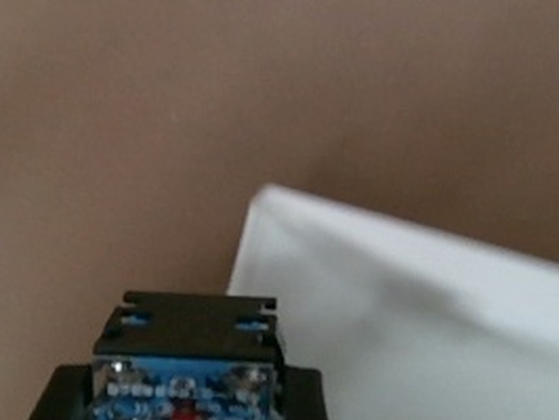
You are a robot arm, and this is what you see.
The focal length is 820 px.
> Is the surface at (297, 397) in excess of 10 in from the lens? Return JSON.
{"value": false}
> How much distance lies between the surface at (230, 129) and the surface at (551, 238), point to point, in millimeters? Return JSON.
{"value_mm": 155}
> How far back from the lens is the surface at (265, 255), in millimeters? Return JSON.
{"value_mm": 239}
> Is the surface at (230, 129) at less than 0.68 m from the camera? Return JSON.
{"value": true}
